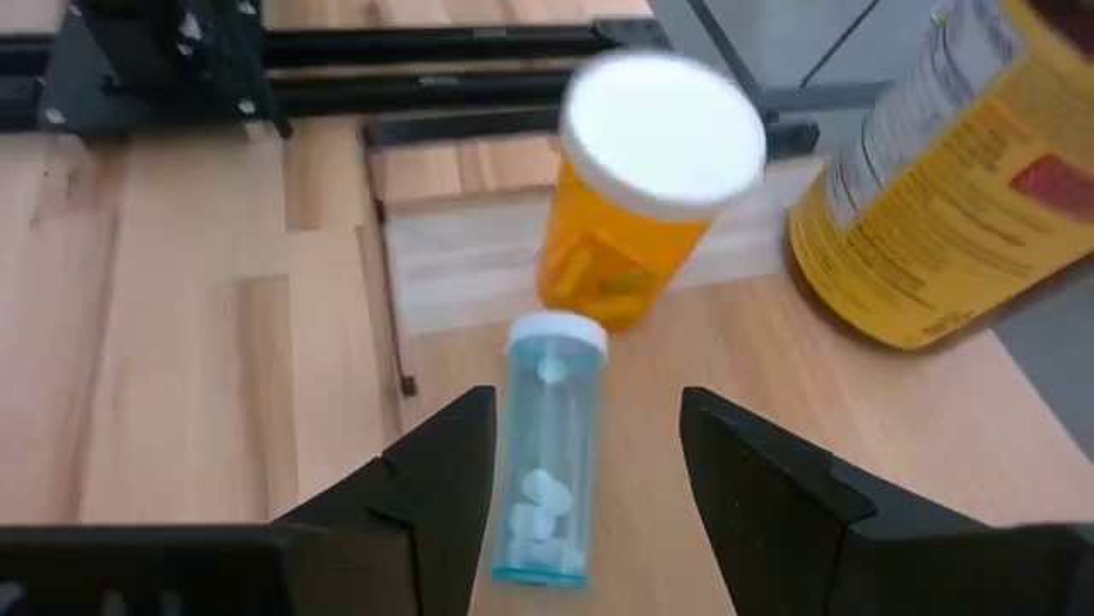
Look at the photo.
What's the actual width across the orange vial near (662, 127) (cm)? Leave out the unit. 3.9
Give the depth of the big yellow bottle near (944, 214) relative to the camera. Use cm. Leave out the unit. 13.4
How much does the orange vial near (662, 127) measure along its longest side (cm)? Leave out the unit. 7.1
